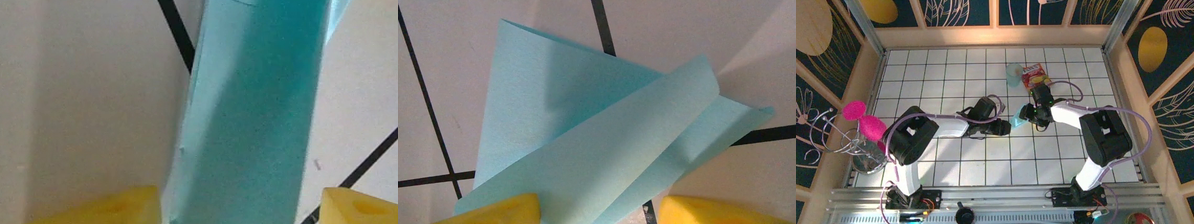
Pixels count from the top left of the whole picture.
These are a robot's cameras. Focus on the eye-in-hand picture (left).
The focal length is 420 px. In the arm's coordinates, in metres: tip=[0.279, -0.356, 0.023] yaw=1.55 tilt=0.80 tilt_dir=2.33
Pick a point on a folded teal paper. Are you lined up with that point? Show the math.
Folded teal paper: pixel (255, 117)
Where the gripper would land, going straight down: (214, 197)
Gap right in the image ≈ 0.011 m
Gap up in the image ≈ 0.019 m
Image right, in the arm's axes = (cos(yaw), sin(yaw)) = (cos(1.55), sin(1.55)) = (0.021, 1.000)
Image up, in the arm's axes = (-sin(yaw), cos(yaw)) = (-1.000, 0.021)
Move = gap right × image right + gap up × image up = 0.011 × (0.021, 1.000) + 0.019 × (-1.000, 0.021) = (-0.019, 0.011) m
Goal = tip + move = (0.279, -0.356) + (-0.019, 0.011) = (0.260, -0.345) m
Length of the move = √((-0.019)² + 0.011²) = 0.022 m
Lined up (within 0.02 m)? 0.022 ≥ 0.02, so no
